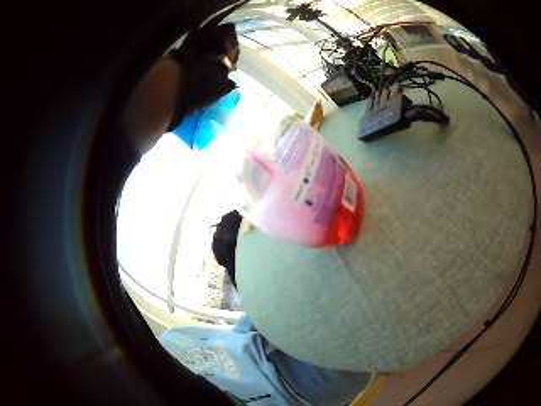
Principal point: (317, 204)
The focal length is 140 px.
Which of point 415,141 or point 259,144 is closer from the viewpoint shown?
point 259,144

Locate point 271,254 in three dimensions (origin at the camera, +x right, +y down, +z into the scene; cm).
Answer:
(-8.2, 8.9, 22.8)

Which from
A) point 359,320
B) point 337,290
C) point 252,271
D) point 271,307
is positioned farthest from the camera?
point 252,271

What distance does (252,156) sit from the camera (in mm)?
85

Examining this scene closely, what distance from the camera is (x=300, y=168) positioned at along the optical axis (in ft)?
0.304

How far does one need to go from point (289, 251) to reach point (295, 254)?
15 mm

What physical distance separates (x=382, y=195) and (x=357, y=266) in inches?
2.99

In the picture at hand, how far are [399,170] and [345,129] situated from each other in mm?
185

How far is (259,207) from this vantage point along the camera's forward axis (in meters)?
0.093

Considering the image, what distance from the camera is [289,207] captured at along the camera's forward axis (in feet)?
0.310

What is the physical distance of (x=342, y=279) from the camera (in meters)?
0.119

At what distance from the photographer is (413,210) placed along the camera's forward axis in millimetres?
102

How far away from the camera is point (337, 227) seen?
11.5 centimetres

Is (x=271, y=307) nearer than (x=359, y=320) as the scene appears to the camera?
No

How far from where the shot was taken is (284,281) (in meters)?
0.169

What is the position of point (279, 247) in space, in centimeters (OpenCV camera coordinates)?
(-6.3, 7.2, 22.0)

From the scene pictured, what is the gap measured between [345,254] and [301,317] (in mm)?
89

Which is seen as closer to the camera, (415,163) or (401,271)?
(401,271)

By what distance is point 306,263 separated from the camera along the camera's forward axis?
6.38 inches

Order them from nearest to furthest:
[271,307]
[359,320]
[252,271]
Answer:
[359,320]
[271,307]
[252,271]

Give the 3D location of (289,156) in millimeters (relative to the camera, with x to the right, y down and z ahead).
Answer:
(-18, -33, 89)

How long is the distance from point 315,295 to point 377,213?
0.353ft

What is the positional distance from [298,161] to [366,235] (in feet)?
0.298
